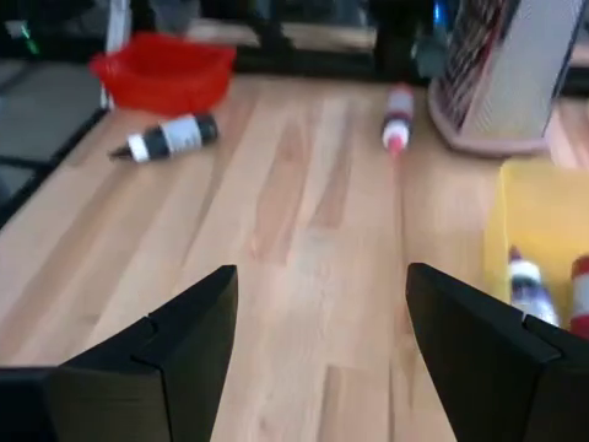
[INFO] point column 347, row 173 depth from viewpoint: 16.8 inches
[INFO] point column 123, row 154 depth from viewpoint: 17.1 inches
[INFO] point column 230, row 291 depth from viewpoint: 3.6 inches
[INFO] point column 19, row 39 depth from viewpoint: 25.3 inches
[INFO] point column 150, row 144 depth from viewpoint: 16.8 inches
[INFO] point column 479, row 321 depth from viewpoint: 2.9 inches
